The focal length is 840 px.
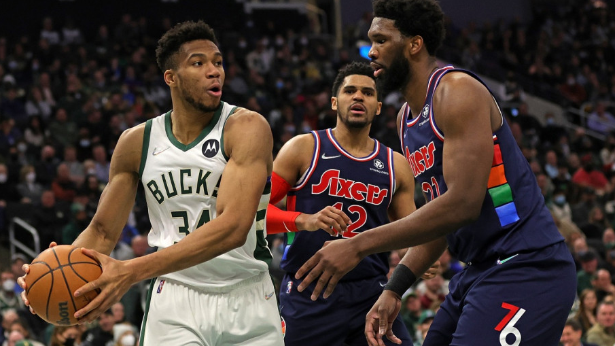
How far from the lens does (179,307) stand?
4.12 m

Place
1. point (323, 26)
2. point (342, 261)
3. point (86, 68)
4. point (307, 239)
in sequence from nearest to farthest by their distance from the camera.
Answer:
point (342, 261) < point (307, 239) < point (86, 68) < point (323, 26)

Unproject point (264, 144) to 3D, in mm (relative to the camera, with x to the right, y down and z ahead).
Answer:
(-211, -141, 4157)

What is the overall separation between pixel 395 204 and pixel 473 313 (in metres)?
2.07

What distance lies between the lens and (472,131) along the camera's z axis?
3555 millimetres

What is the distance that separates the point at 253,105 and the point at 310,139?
38.6 ft

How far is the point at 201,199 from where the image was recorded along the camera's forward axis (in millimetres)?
4171

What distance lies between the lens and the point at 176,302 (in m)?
4.14

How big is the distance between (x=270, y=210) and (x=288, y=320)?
70 cm

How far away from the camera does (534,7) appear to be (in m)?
28.7

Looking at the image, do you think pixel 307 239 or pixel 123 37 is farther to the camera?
pixel 123 37

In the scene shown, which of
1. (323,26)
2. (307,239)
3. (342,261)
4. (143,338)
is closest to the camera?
(342,261)

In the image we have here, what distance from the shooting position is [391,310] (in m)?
4.18

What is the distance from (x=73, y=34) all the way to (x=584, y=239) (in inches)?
496

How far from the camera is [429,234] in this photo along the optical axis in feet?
11.6

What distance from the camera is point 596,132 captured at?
22.5m

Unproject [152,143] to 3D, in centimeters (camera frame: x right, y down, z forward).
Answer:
(-80, -15, 433)

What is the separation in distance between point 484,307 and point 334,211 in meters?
1.16

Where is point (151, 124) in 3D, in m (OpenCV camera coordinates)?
(-0.82, -0.26, 4.41)

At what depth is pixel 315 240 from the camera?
5457 mm

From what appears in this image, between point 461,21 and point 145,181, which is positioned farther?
point 461,21

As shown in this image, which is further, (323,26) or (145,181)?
(323,26)

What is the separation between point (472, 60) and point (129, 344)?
16978 mm
